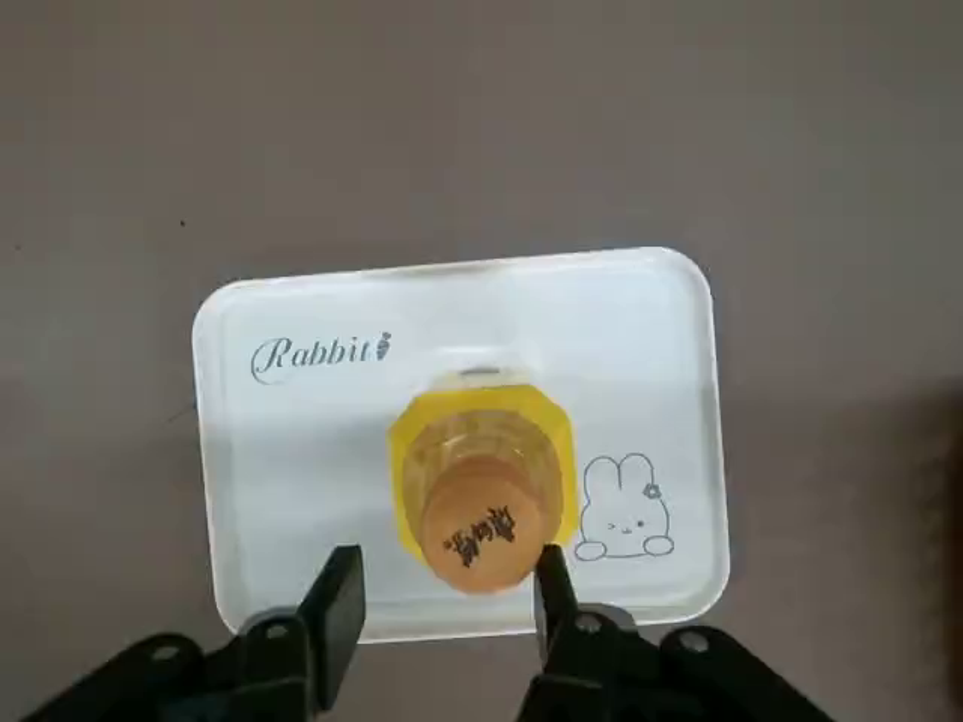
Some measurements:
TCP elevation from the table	19.3 cm
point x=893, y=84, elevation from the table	0.0 cm
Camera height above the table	34.7 cm
